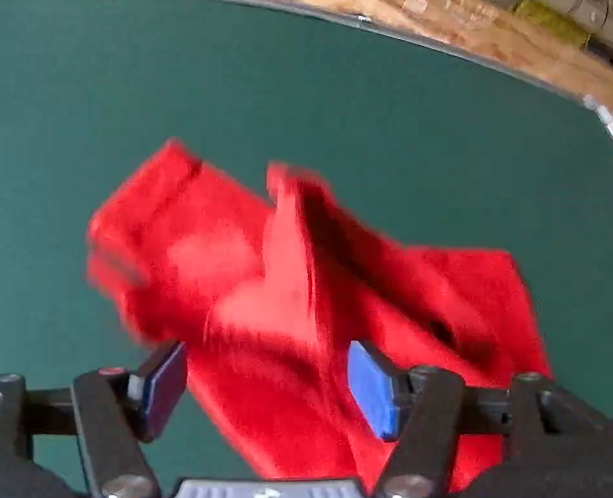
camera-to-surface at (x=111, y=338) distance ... 23 cm.
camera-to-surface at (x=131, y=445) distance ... 7 cm.
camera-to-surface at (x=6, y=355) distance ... 20 cm.
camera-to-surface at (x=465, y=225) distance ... 37 cm.
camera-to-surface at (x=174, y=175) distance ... 28 cm.
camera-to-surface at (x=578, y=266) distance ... 41 cm.
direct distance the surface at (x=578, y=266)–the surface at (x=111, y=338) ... 40 cm.
